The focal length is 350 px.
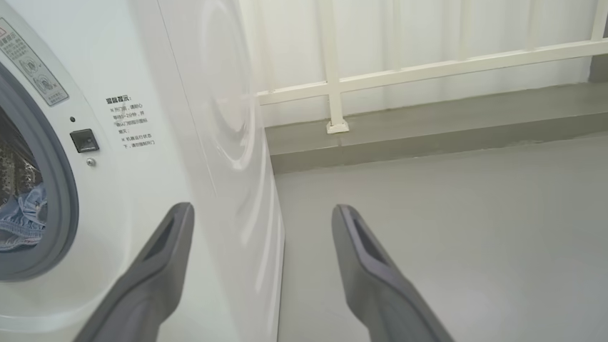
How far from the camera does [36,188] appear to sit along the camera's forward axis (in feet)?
1.440

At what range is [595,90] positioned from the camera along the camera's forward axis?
1224 mm

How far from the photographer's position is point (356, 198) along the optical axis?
0.991m

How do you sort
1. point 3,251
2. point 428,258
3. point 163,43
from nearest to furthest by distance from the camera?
1. point 163,43
2. point 3,251
3. point 428,258

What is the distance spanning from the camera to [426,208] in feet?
2.987

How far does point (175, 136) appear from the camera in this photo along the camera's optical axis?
28.6cm

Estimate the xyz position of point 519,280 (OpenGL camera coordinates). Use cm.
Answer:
(38.6, -19.9, -67.9)

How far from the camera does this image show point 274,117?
129.3 cm

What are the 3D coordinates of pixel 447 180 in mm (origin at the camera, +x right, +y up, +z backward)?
(382, -26, -1009)

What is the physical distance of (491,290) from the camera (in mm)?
668

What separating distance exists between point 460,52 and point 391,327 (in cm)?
126.4

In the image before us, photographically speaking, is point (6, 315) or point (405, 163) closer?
point (6, 315)

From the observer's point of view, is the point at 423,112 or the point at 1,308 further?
the point at 423,112

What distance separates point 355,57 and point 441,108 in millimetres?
352

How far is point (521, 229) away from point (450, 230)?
13.6cm

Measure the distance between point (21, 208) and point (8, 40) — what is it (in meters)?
0.276

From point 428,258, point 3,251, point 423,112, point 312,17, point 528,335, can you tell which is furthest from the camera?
point 423,112

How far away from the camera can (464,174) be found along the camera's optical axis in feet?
3.361

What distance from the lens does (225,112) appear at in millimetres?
440

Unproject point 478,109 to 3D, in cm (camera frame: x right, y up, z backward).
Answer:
(56.0, 19.9, -123.5)

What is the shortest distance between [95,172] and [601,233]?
0.912m

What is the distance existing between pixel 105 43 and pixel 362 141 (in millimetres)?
957

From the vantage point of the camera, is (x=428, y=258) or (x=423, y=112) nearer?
(x=428, y=258)
